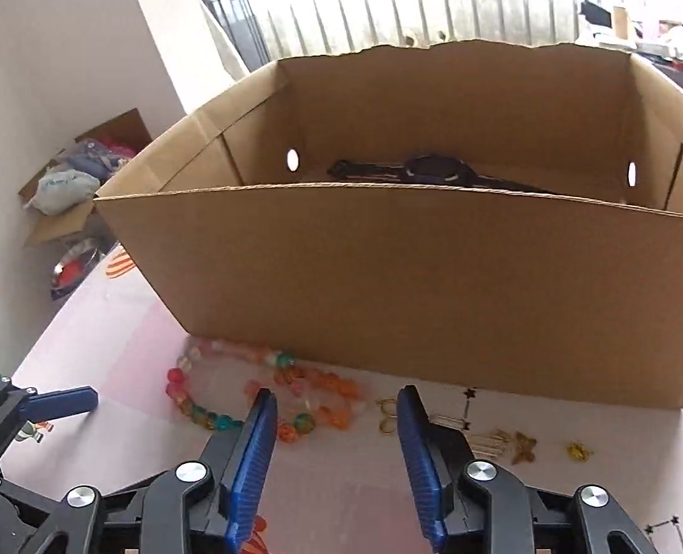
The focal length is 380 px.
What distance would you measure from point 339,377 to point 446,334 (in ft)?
0.189

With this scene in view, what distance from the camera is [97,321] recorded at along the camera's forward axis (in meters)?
0.242

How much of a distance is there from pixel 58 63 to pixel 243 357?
133.1cm

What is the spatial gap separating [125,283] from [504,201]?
0.278 metres

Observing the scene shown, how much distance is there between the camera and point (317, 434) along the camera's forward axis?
0.484ft

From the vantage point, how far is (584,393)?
0.126m

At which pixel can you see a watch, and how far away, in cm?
[430, 171], 27.1 cm

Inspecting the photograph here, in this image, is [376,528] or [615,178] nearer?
[376,528]

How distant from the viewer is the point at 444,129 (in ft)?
0.899

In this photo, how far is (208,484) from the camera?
6.7 cm

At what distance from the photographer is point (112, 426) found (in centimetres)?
17.1

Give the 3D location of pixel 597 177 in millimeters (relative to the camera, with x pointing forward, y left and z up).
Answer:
(244, -197, 81)

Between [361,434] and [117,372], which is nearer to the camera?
[361,434]

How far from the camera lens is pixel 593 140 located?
229mm

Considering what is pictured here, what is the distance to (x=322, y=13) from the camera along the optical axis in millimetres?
1817

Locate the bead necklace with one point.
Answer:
(304, 423)

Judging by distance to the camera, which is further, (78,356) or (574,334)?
(78,356)

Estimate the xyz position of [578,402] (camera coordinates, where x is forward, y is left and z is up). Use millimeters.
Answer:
(129, -96, -49)

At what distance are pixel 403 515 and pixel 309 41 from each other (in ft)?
7.773
